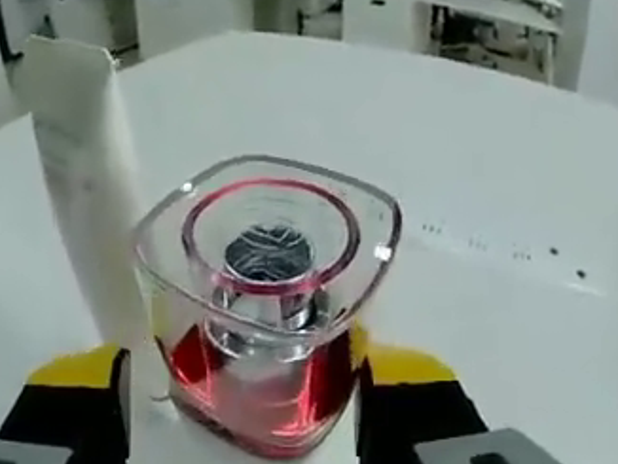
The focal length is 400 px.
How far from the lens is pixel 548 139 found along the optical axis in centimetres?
48.3

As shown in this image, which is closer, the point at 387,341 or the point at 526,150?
the point at 387,341

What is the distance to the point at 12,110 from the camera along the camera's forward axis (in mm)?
1583

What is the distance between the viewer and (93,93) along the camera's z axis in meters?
0.077

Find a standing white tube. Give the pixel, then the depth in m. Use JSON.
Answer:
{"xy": [91, 203], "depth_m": 0.097}

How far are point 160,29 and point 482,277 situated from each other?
2.830 meters

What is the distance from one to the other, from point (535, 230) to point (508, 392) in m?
0.176

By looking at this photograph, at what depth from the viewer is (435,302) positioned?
10.43 inches

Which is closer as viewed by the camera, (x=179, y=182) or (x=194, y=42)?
(x=179, y=182)

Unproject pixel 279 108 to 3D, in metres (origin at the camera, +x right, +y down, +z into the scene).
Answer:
(-0.035, -0.157, 0.494)

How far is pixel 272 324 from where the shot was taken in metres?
0.095

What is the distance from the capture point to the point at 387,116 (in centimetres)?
49.3

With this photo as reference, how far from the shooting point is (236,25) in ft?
7.766

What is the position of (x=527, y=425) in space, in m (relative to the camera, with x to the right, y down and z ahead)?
(0.132, 0.116, 0.191)

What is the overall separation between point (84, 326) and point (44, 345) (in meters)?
0.030

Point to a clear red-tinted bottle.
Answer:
(266, 307)

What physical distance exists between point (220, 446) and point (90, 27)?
3.735m

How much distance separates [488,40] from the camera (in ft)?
10.725

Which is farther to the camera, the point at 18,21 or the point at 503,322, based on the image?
the point at 18,21
